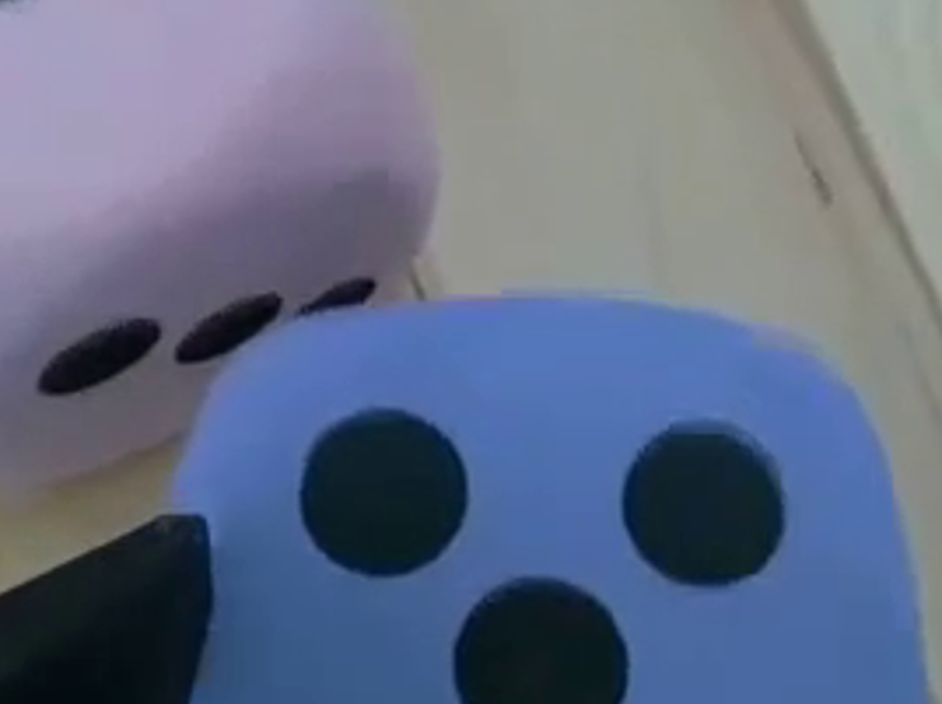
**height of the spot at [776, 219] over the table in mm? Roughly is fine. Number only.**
0

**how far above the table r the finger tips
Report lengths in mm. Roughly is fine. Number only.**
86

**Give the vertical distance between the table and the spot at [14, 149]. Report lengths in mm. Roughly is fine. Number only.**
80

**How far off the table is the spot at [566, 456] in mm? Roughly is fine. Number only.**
82

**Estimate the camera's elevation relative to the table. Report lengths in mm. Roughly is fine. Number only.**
195

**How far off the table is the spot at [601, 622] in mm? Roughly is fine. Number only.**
82

